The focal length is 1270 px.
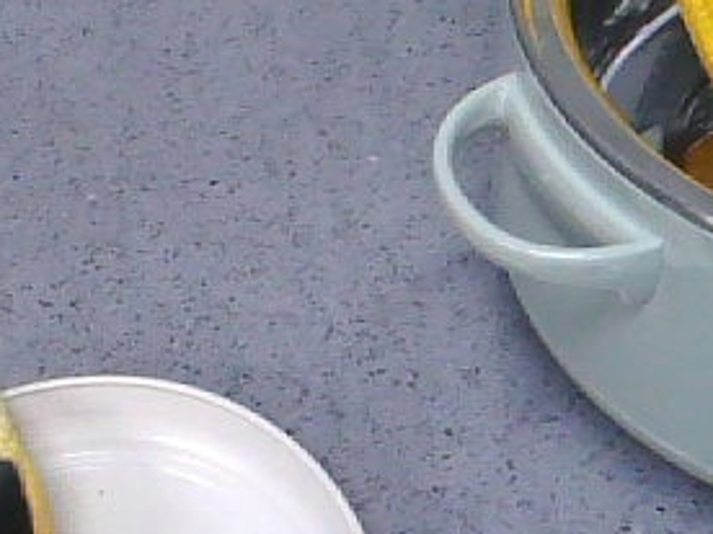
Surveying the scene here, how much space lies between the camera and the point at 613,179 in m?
0.321

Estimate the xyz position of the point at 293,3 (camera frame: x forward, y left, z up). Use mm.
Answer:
(569, 28, 118)

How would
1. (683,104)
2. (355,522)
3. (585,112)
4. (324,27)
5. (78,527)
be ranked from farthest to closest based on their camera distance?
(324,27), (683,104), (78,527), (355,522), (585,112)

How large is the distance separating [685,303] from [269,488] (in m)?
0.148

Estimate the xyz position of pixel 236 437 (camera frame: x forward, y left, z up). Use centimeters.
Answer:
(41.0, 3.8, -5.4)

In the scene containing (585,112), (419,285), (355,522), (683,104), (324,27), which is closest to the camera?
(585,112)

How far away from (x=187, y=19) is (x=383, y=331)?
19.5 centimetres

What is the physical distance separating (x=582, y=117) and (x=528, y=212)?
4.1cm

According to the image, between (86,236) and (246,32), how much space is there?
0.125 m

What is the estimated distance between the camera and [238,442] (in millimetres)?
410

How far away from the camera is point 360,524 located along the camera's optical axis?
1.356 feet

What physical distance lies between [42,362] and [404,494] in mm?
141

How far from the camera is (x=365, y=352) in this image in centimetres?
45.3

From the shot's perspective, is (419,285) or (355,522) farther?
(419,285)

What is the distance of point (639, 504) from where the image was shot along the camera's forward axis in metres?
0.408

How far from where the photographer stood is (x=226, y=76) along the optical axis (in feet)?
1.787

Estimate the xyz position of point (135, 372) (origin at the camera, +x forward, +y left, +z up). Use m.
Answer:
(0.457, 0.078, -0.037)

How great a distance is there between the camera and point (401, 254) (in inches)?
18.79

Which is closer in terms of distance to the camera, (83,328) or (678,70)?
(678,70)

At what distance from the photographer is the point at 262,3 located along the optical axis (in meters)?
0.571

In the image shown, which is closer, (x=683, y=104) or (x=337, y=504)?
(x=337, y=504)

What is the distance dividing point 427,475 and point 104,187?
0.603 feet

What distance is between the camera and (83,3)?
0.582 metres
